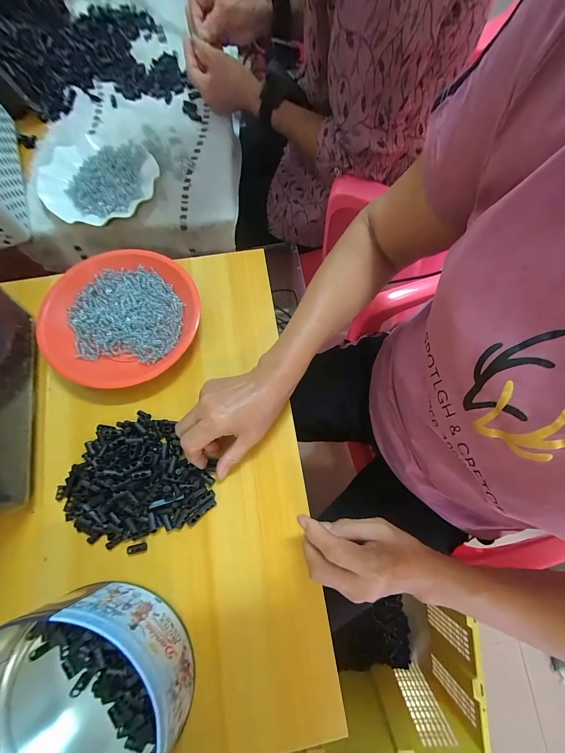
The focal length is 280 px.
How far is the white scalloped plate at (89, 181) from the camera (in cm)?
46.4
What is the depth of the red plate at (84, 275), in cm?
36.2
